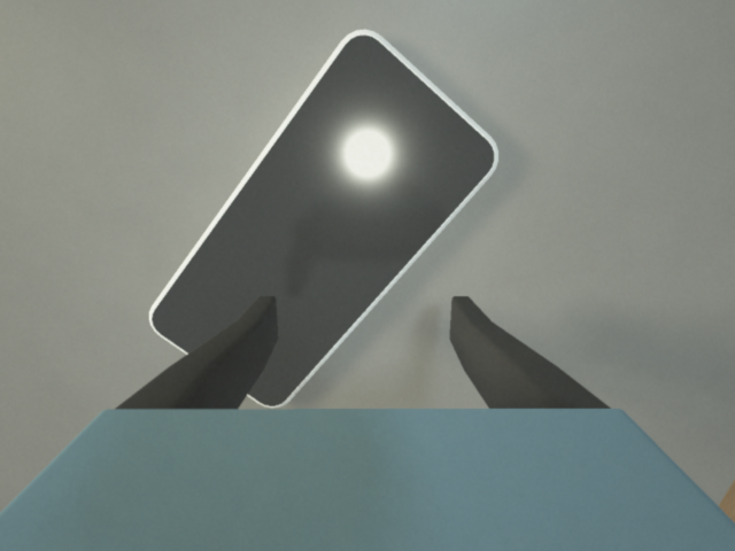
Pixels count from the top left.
(1) how far ahead of the gripper tips is pixel (341, 196) along its axis
Solution: About 0.9 in.
(2) In this image, is the phone at (331, 212) less than 4 in from the tips of the fingers? True or false?
Solution: True.
(3) wrist view, fingers at pixel (77, 35), up or down?
Solution: Up.
(4) If the end effector should aim straight at pixel (341, 196), what in-plane move is needed?
Solution: 0.3 in to the left, then 1.7 in up.
(5) Is pixel (376, 395) within 0.9 in of the gripper's line of approach? True or false?
Solution: False.
